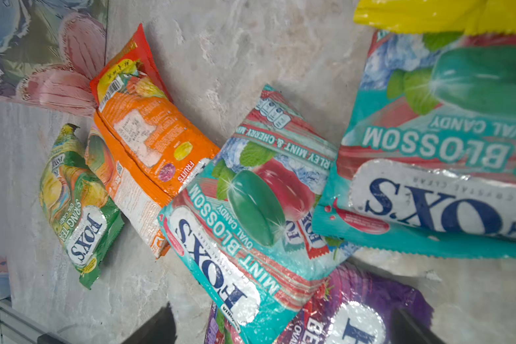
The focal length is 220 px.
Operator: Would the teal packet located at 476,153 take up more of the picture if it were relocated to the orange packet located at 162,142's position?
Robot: No.
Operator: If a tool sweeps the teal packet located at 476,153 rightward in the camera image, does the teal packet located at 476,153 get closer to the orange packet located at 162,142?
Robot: No.
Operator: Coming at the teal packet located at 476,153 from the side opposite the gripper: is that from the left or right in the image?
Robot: Right.
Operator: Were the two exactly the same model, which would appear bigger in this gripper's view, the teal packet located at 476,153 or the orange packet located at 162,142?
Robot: The teal packet.
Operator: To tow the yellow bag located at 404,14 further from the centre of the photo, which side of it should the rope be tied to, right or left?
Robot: Right.
